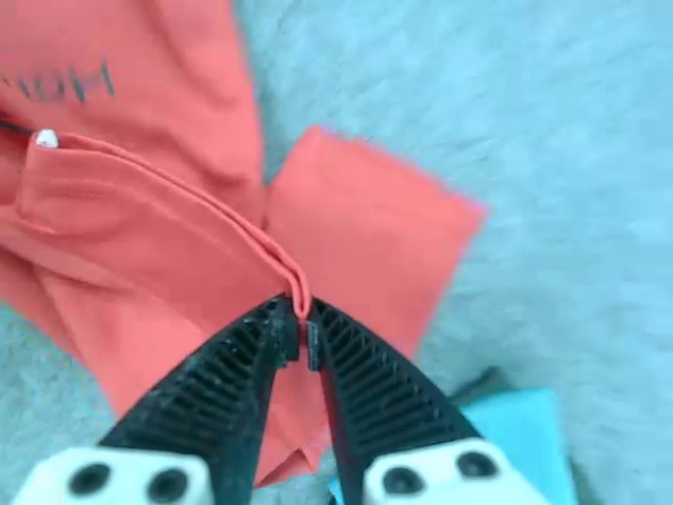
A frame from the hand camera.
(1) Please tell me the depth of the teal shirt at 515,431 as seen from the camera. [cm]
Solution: Estimated at 26.6 centimetres.
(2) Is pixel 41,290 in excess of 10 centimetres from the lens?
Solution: Yep
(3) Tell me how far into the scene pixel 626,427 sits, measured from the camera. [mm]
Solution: It's roughly 319 millimetres from the lens.
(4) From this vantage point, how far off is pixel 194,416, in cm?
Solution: I'd say 8.8 centimetres.
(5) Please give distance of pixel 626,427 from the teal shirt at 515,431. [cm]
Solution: They're about 11.0 centimetres apart.
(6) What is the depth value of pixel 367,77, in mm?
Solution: 235 millimetres.
